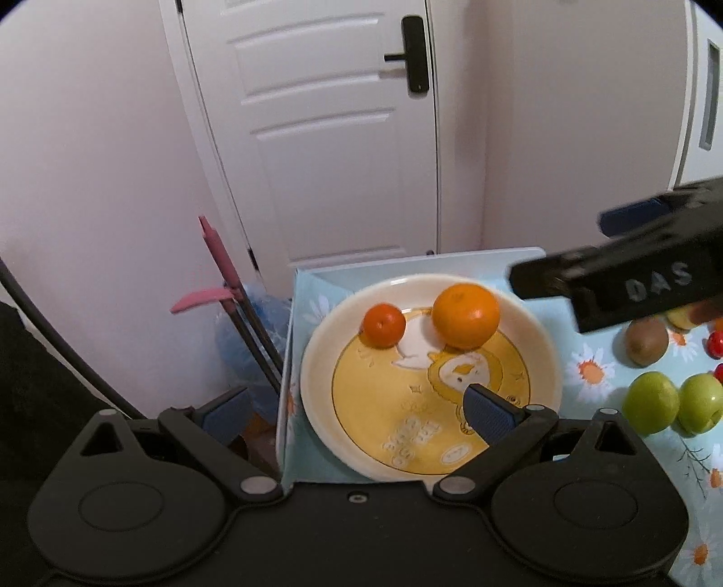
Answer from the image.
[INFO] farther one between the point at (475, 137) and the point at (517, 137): point at (475, 137)
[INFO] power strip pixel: power strip not visible
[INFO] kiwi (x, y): (646, 341)
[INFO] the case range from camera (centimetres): case not found
